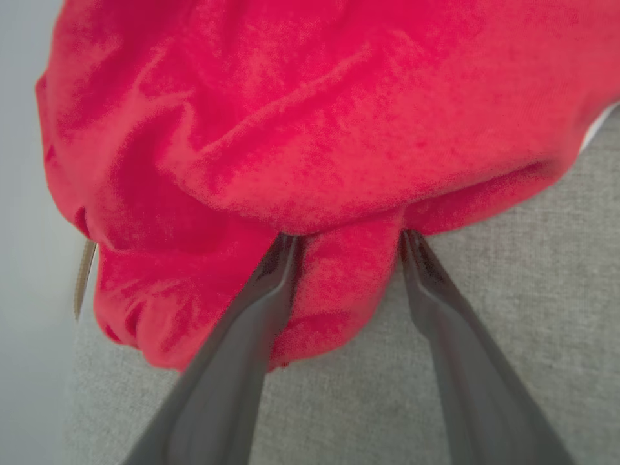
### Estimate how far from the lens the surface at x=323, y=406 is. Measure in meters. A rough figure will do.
about 0.10 meters

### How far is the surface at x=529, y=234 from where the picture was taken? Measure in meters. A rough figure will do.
about 0.08 meters

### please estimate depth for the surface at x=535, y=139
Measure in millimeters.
about 69 millimeters

